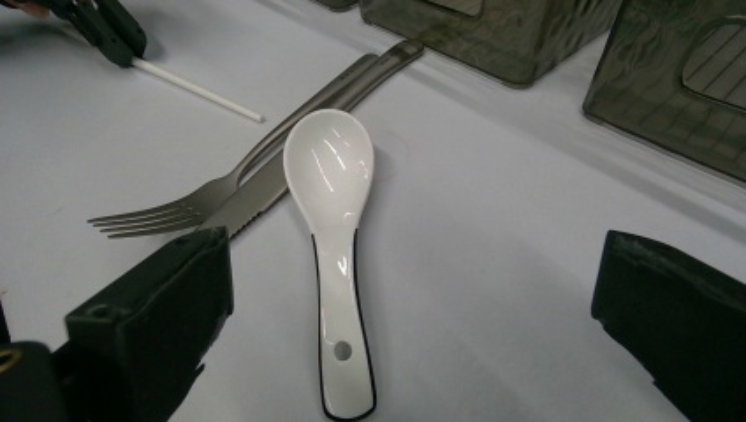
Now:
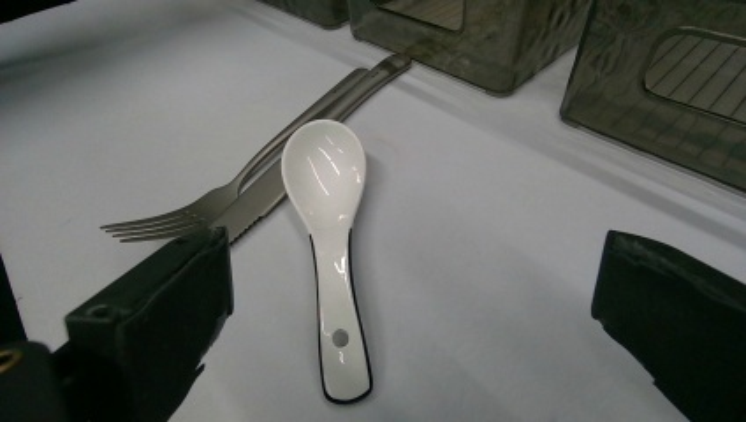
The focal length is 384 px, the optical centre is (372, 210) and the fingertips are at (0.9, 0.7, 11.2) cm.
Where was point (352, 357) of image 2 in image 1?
[355, 372]
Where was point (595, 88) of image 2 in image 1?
[622, 82]
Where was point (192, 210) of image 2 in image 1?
[188, 202]
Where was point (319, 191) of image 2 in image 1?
[323, 186]
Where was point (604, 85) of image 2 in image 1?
[632, 78]
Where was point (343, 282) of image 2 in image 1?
[347, 286]
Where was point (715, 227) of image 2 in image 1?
out of view
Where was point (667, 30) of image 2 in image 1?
[714, 19]
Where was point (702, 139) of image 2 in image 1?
[739, 141]
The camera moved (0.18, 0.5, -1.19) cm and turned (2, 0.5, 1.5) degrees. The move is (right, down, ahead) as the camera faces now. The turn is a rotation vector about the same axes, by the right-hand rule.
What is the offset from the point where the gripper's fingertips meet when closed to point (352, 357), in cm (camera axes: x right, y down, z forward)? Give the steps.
Same point in image 1: (355, 372)
Lens distortion: small
Without the rotation = (355, 372) rotated by (-2, -0.5, -1.5) degrees = (356, 389)
Shift in y = 389 - 357 = 32 px
Pixels from centre = 389 - 210 = 179 px
Depth = (focal length * move down - pixels from centre * move ahead) / shift = (384 * 0.5 - 179 * (-1.19)) / 32 = (192 - (-213.01)) / 32 = 405.01 / 32 = 12.7 cm
Right of the camera = (x - centre x) * depth / focal length = (352 - 372) * 12.7 / 384 = -0.7 cm
Down from the camera = (y - centre y) * depth / focal length = (357 - 210) * 12.7 / 384 = 4.9 cm
Offset = (right, down, depth) - fingertips = (-0.7, 4.9, 12.7) - (0.9, 0.7, 11.2) = (-1.6, 4.2, 1.5) cm
Between the fingers? no
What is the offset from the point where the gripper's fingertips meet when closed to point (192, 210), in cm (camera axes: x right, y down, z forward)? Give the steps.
Same point in image 1: (188, 202)
Lens distortion: small
Without the rotation = (188, 202) rotated by (-2, -0.5, -1.5) degrees = (184, 220)
Shift in y = 220 - 210 = 10 px
Pixels from centre = 220 - 210 = 10 px
Depth = (focal length * move down - pixels from centre * move ahead) / shift = (384 * 0.5 - 10 * (-1.19)) / 10 = (192 - (-11.9)) / 10 = 203.9 / 10 = 20.4 cm
Right of the camera = (x - centre x) * depth / focal length = (192 - 372) * 20.4 / 384 = -9.6 cm
Down from the camera = (y - centre y) * depth / focal length = (210 - 210) * 20.4 / 384 = 0.0 cm
Offset = (right, down, depth) - fingertips = (-9.6, 0.0, 20.4) - (0.9, 0.7, 11.2) = (-10.5, -0.7, 9.2) cm
Between the fingers? no
